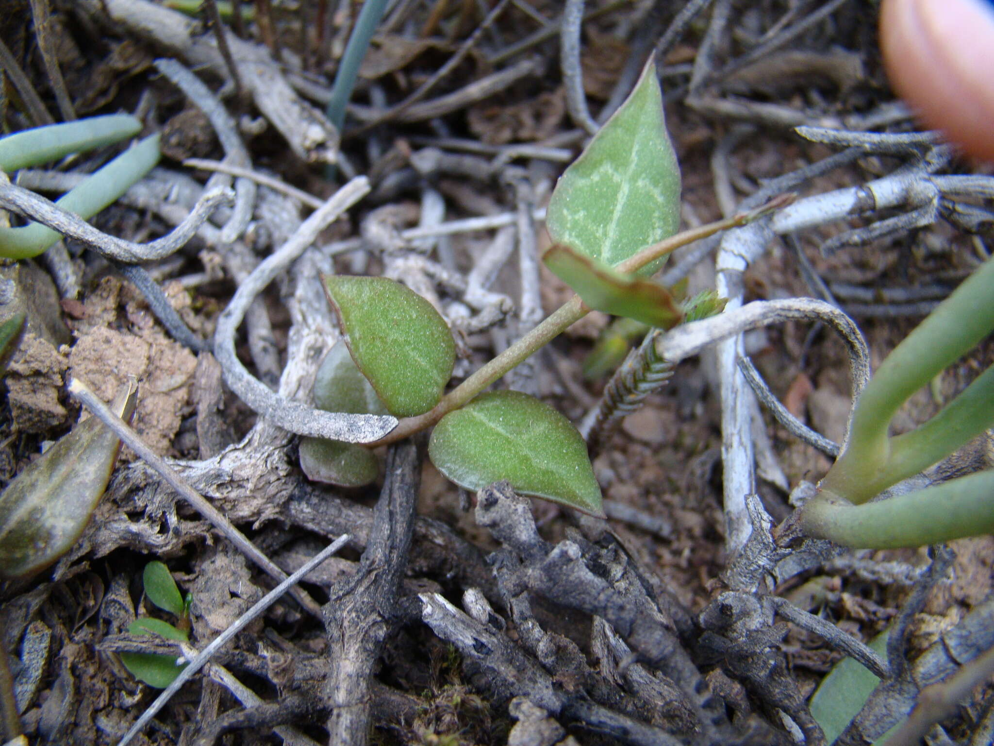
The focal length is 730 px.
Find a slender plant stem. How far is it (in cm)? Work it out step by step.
Pixel: (552, 330)
Opposite edges: (367, 447), (781, 199)
Apparent size = √((781 - 367)² + (447 - 199)²) = 483 px
Actual size ≈ 4.4 cm
Depth = focal length · actual size / apparent size = 730 · 4.4 / 483 = 6.7 cm
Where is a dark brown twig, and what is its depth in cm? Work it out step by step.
Pixel: (184, 489)
Opposite edges: (71, 382), (319, 615)
Apparent size = √((319 - 71)² + (615 - 382)²) = 340 px
Actual size ≈ 3.0 cm
Depth = focal length · actual size / apparent size = 730 · 3.0 / 340 = 6.4 cm
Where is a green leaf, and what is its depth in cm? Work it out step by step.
Pixel: (621, 184)
Opposite edges: (593, 258), (655, 69)
Apparent size = √((655 - 593)² + (258 - 69)²) = 199 px
Actual size ≈ 1.9 cm
Depth = focal length · actual size / apparent size = 730 · 1.9 / 199 = 7.0 cm
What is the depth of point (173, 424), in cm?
7.3
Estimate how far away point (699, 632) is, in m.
0.067
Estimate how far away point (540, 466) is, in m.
0.063
